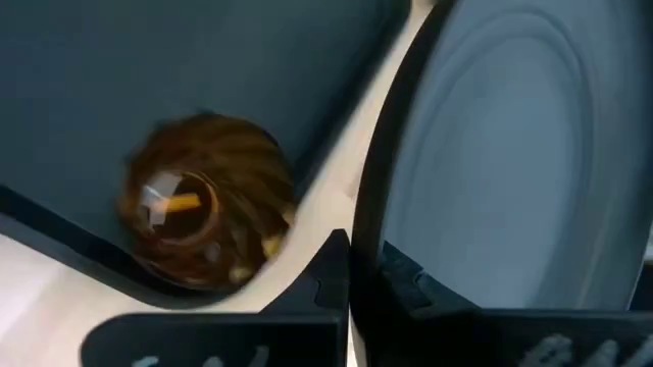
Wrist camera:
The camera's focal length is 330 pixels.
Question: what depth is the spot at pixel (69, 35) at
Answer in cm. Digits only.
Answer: 22.3

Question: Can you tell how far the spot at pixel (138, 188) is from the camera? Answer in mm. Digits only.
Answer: 227

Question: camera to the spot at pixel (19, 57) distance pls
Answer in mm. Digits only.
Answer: 206

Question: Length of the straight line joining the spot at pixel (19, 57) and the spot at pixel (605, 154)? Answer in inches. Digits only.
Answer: 14.0

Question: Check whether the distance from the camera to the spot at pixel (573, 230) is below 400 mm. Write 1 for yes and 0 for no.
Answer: 1

